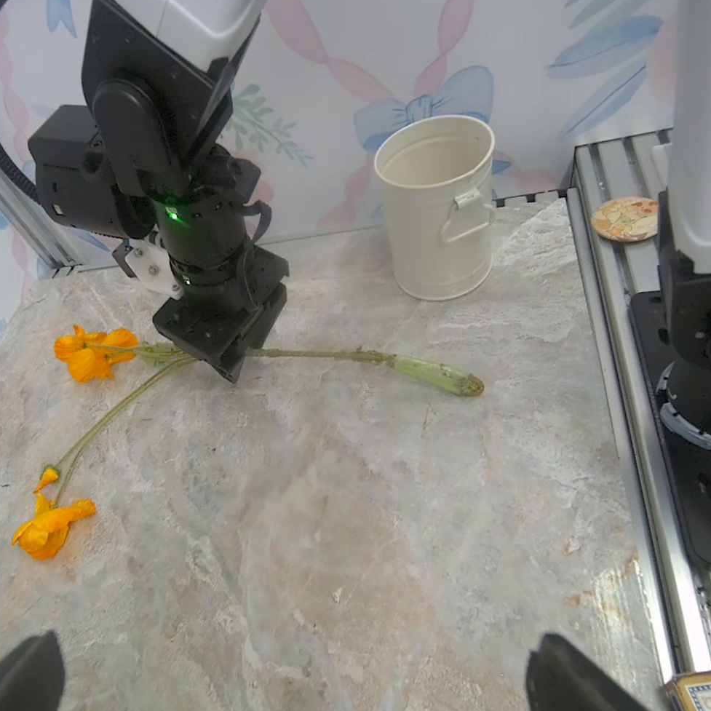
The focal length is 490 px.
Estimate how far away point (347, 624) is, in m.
0.32
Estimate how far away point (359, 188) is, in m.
0.60
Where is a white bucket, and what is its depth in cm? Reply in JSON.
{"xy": [433, 161], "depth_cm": 43.2}
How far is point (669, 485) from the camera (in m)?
0.31
